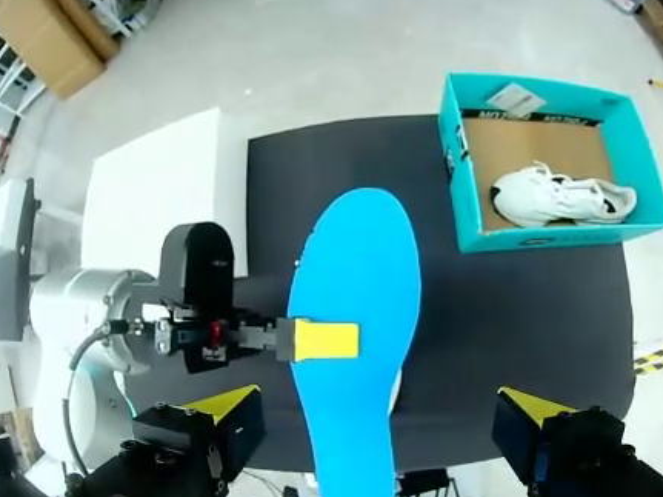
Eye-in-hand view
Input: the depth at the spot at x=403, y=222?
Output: 8.6 inches
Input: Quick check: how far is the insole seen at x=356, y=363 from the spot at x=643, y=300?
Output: 70.1 inches
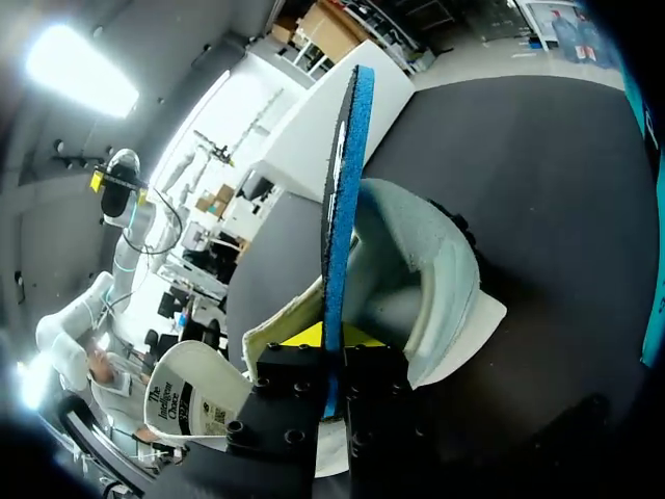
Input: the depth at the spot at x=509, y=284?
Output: 4.5 inches
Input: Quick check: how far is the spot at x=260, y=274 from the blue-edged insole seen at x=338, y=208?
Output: 17.8 inches
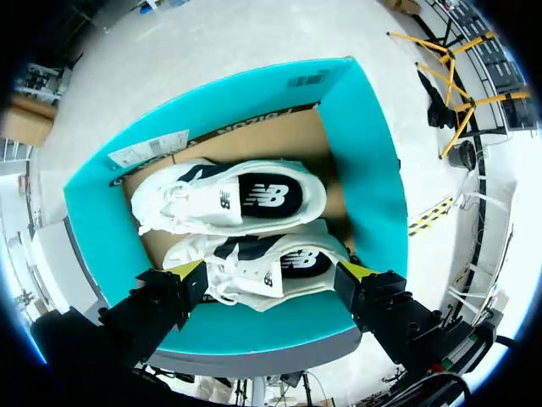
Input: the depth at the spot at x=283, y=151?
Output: 10.7 inches
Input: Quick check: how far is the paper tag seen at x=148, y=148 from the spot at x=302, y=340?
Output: 11.9 inches
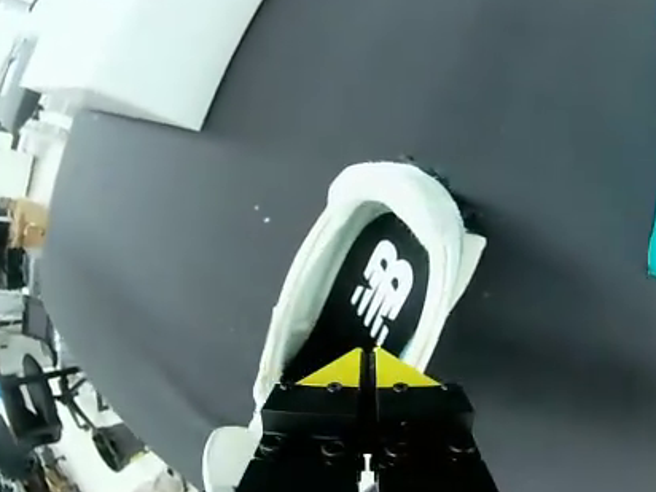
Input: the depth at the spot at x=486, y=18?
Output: 8.2 inches
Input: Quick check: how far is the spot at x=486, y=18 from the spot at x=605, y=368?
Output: 11.5 inches
